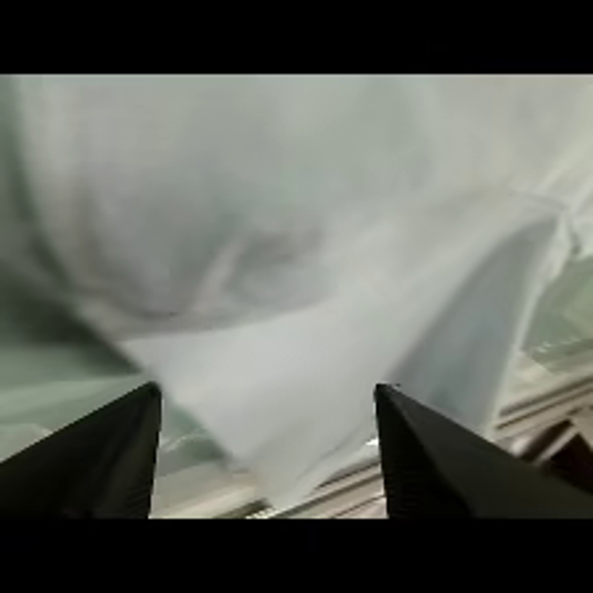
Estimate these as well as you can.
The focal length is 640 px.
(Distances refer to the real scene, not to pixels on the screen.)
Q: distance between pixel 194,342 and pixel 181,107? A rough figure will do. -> 74 mm
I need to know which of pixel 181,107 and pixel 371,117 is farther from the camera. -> pixel 371,117
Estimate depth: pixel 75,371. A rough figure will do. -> 159 mm
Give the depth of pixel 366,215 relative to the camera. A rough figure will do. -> 183 mm
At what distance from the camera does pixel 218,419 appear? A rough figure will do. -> 217 mm
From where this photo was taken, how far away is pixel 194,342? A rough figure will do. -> 178 mm
